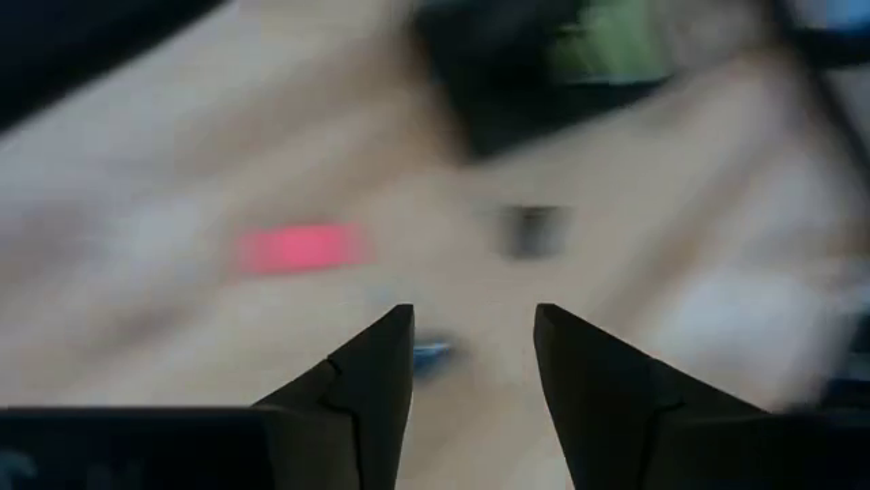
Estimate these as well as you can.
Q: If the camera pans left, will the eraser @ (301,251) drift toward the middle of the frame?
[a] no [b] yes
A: b
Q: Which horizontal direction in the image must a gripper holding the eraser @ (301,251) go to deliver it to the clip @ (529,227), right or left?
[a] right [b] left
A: a
